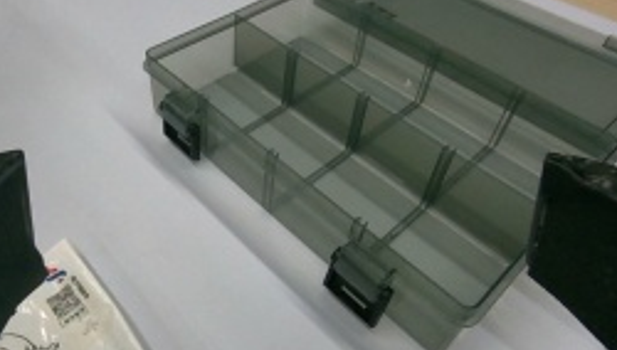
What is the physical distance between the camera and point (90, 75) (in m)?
0.31

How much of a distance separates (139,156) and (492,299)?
0.582 feet

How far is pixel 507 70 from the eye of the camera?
1.171 ft

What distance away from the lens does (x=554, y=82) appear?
0.35 metres

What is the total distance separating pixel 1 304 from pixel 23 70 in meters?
0.28

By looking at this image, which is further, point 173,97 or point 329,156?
point 329,156

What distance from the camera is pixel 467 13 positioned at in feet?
1.31

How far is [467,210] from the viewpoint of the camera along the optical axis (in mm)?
259

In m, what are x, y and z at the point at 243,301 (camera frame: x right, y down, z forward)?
(-0.028, 0.054, 0.229)

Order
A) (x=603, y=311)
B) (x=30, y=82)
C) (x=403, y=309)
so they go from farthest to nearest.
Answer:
(x=30, y=82)
(x=403, y=309)
(x=603, y=311)

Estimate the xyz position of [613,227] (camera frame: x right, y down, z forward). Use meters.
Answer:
(0.040, 0.007, 0.077)

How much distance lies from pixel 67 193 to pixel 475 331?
194mm

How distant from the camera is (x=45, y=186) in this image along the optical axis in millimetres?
253

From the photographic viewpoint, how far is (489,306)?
202mm

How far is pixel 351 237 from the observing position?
0.22 meters

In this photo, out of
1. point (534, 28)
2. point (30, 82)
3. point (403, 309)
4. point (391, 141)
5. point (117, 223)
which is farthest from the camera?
point (534, 28)

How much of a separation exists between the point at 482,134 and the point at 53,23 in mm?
287

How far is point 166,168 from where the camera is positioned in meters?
0.27

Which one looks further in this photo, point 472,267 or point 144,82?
point 144,82

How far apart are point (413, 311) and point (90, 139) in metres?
0.18

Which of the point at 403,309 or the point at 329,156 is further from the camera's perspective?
the point at 329,156

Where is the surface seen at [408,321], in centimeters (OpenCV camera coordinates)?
(3.8, 5.7, 22.3)

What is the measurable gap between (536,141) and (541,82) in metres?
0.07
